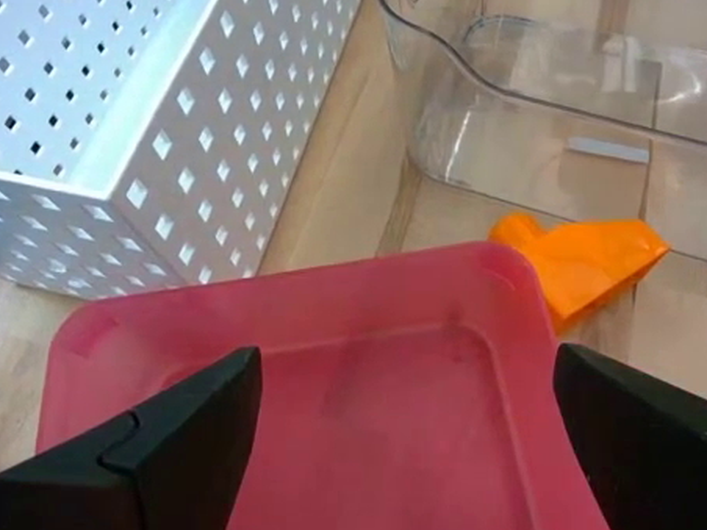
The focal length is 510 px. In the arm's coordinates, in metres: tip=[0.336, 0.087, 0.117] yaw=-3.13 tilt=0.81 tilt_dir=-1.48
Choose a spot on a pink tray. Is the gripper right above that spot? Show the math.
Pink tray: pixel (412, 460)
Where the gripper would land: (414, 450)
Error right in the picture ≈ -0.001 m
Error up in the picture ≈ -0.004 m
Picture right, in the arm's axes = (cos(yaw), sin(yaw)) = (cos(-3.13), sin(-3.13)) = (-1.000, -0.012)
Picture up, in the arm's axes = (-sin(yaw), cos(yaw)) = (0.012, -1.000)
Move = error right × picture right + error up × picture up = -0.001 × (-1.000, -0.012) + (-0.004) × (0.012, -1.000) = (0.001, 0.004) m
Goal = tip + move = (0.336, 0.087) + (0.001, 0.004) = (0.337, 0.091) m
Distance to move = √(0.001² + 0.004²) = 0.004 m
Lined up (within 0.02 m)? 0.004 < 0.02, so yes
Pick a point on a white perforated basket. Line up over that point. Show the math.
White perforated basket: pixel (88, 118)
Where the gripper would land: (414, 450)
Error right in the picture ≈ -0.194 m
Error up in the picture ≈ 0.197 m
Picture right, in the arm's axes = (cos(yaw), sin(yaw)) = (cos(-3.13), sin(-3.13)) = (-1.000, -0.012)
Picture up, in the arm's axes = (-sin(yaw), cos(yaw)) = (0.012, -1.000)
Move = error right × picture right + error up × picture up = -0.194 × (-1.000, -0.012) + 0.197 × (0.012, -1.000) = (0.196, -0.195) m
Goal = tip + move = (0.336, 0.087) + (0.196, -0.195) = (0.532, -0.108) m
Distance to move = √(0.196² + (-0.195)²) = 0.276 m
Lined up to begin with (within 0.02 m)? 0.276 ≥ 0.02, so no
